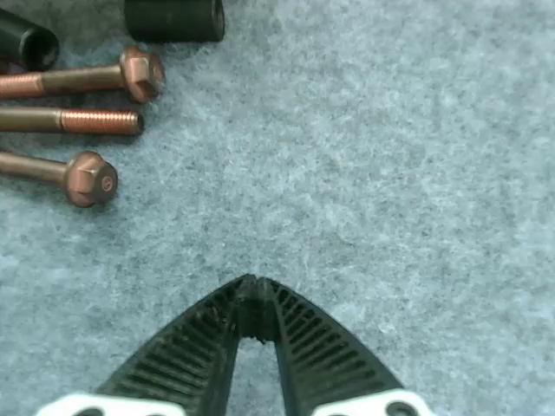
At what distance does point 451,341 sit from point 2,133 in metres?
0.185

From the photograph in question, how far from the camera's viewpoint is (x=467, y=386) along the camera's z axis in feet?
0.428

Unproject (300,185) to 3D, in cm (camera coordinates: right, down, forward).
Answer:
(0.5, -0.8, 14.4)

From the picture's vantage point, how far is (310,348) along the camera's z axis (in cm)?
9.4

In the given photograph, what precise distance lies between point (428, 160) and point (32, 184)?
5.93 inches

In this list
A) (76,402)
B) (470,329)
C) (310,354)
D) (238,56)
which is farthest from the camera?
(238,56)

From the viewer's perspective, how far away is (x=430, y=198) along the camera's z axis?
141mm

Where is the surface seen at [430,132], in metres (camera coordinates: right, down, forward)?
(0.053, -0.028, 0.145)

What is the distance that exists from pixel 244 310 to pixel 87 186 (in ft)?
0.231

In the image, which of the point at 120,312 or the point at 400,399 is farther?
the point at 120,312

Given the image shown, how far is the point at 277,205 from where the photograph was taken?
5.66 inches

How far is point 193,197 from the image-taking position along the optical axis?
0.482 feet

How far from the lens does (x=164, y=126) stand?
0.500 feet

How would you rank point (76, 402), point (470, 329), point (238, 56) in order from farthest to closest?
point (238, 56) → point (470, 329) → point (76, 402)

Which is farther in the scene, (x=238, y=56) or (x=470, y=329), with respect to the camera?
(x=238, y=56)

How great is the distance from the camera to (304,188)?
0.144 m

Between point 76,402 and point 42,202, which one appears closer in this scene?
point 76,402

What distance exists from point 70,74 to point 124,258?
0.073 metres

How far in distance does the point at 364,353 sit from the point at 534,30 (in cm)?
14.0

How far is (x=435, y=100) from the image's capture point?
147 millimetres

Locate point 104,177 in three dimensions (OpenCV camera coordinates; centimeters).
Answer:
(-6.5, -1.1, 14.0)

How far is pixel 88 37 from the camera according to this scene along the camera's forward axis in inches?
6.35

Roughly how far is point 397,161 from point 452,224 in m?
0.030
